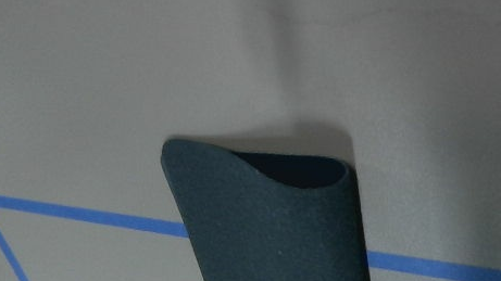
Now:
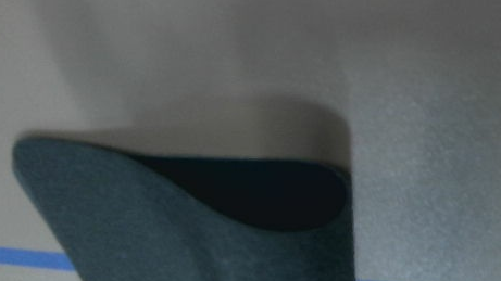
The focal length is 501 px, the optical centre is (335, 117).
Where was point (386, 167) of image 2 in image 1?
[376, 169]
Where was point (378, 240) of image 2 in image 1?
[376, 222]
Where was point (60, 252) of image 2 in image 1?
[181, 221]
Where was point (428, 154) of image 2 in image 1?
[399, 161]
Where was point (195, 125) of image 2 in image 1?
[268, 137]
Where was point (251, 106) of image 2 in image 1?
[298, 127]
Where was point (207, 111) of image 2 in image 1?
[274, 129]
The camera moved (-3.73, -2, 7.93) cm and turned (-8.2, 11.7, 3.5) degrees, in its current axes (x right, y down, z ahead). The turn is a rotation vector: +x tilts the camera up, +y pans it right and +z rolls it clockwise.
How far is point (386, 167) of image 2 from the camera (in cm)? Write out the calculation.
In image 1: (376, 169)
Lens distortion: small
With the camera's turn undone = (376, 169) rotated by (8.2, -11.7, -3.5) degrees = (274, 98)
Disparity in x = 274 − 386 = -112 px
Pixels from centre = 274 − 335 = -61 px
Depth = (focal length × move right − pixels from centre × move ahead) / disparity = (501 × (-3.73) − (-61) × 7.93) / (-112) = (-1868.73 − (-483.73)) / (-112) = -1385 / (-112) = 12.4 cm
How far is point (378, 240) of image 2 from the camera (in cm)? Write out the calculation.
In image 1: (376, 222)
Lens distortion: small
With the camera's turn undone = (376, 222) rotated by (8.2, -11.7, -3.5) degrees = (277, 149)
Disparity in x = 277 − 378 = -101 px
Pixels from centre = 277 − 335 = -58 px
Depth = (focal length × move right − pixels from centre × move ahead) / disparity = (501 × (-3.73) − (-58) × 7.93) / (-101) = (-1868.73 − (-459.94)) / (-101) = -1408.79 / (-101) = 13.9 cm
